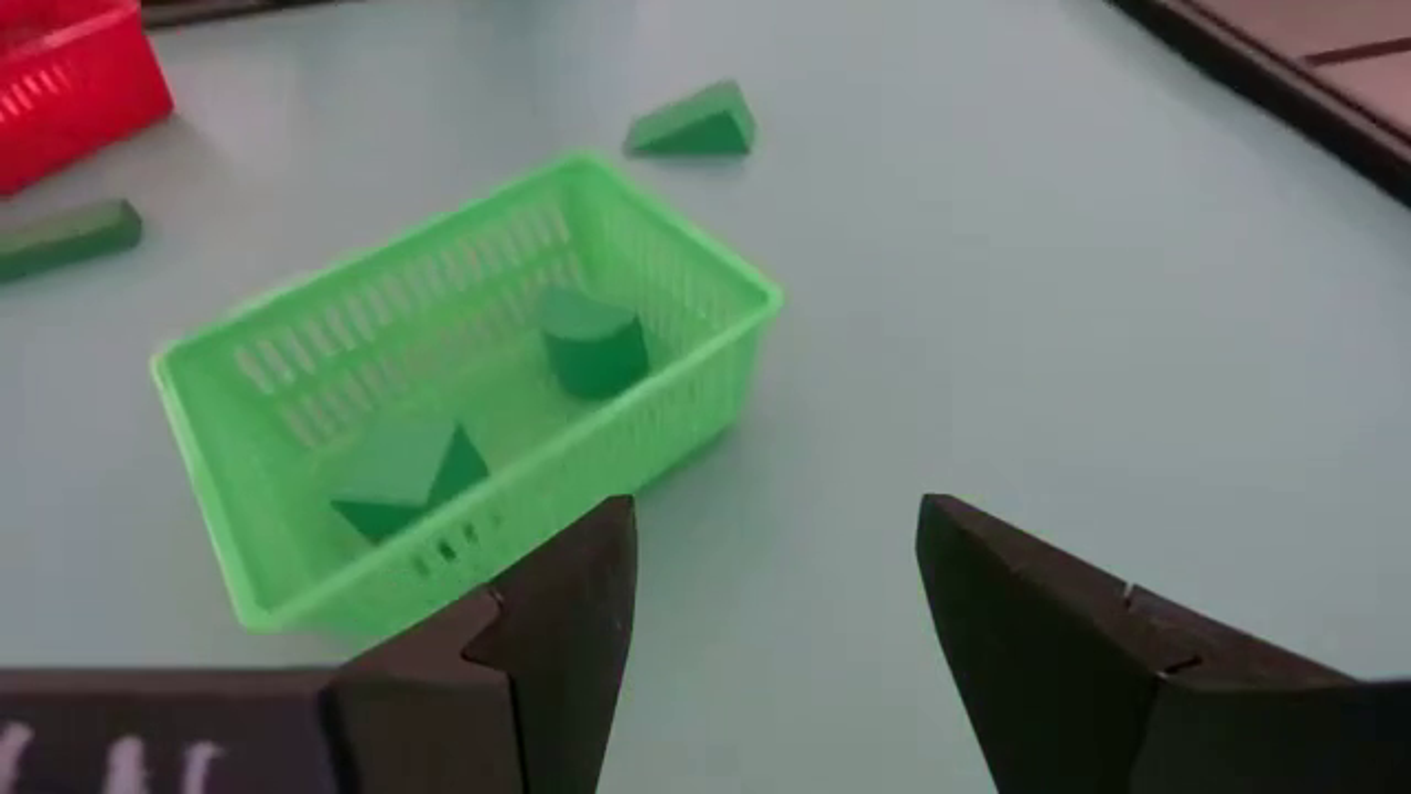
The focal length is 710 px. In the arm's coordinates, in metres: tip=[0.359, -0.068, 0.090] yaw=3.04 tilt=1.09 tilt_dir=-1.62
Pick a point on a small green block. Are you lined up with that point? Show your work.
Small green block: at (419, 464)
Going straight down, the gripper lands at: (787, 724)
Gap right in the picture ≈ -0.097 m
Gap up in the picture ≈ 0.060 m
Picture right, in the arm's axes = (cos(yaw), sin(yaw)) = (cos(3.04), sin(3.04)) = (-0.995, 0.101)
Picture up, in the arm's axes = (-sin(yaw), cos(yaw)) = (-0.101, -0.995)
Move = gap right · picture right + gap up · picture up = -0.097 · (-0.995, 0.101) + 0.060 · (-0.101, -0.995) = (0.090, -0.069) m
New position = tip + move = (0.359, -0.068) + (0.090, -0.069) = (0.449, -0.137) m
Distance to move = √(0.090² + (-0.069)²) = 0.113 m
Lined up (within 0.02 m)? 0.113 ≥ 0.02, so no
